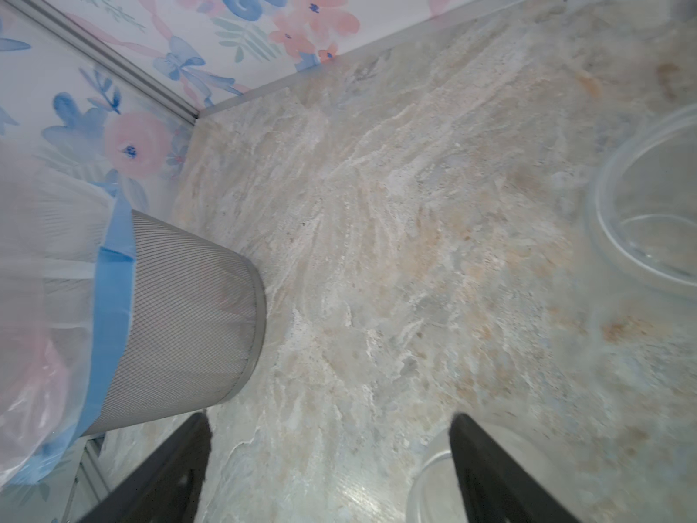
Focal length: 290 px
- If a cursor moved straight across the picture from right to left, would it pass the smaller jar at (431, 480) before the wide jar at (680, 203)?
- No
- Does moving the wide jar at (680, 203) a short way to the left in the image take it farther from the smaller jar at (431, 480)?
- No
